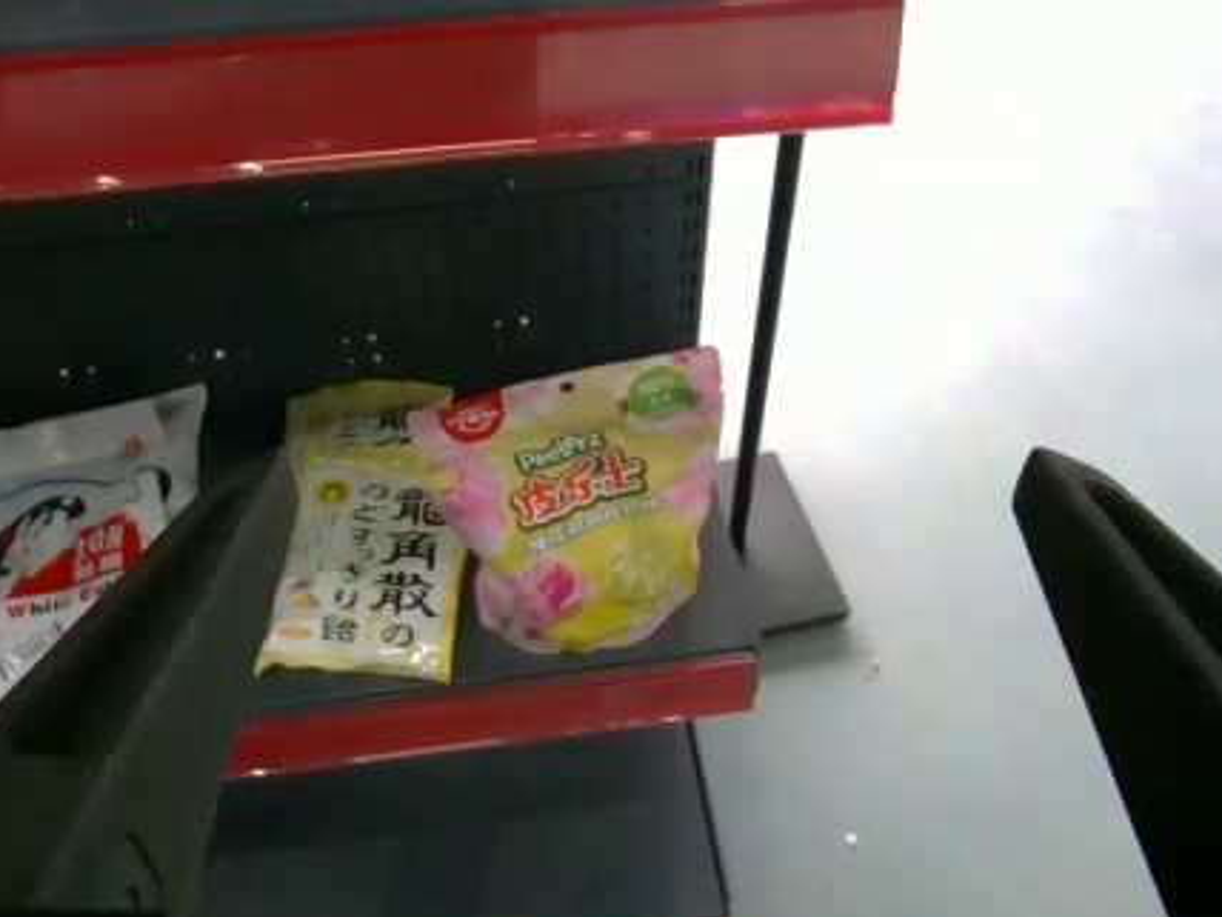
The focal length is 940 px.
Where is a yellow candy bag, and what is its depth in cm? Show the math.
Pixel: (572, 455)
Endpoints: (464, 536), (713, 486)
Span in the image = sqrt((713 - 464)^2 + (536 - 486)^2) = 254 px
True span: about 15.2 cm
Distance = focal length * true span / span in the image = 940 * 15.2 / 254 = 56.3 cm
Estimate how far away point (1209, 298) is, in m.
1.572
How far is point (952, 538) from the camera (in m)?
1.326
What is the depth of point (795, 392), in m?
1.483
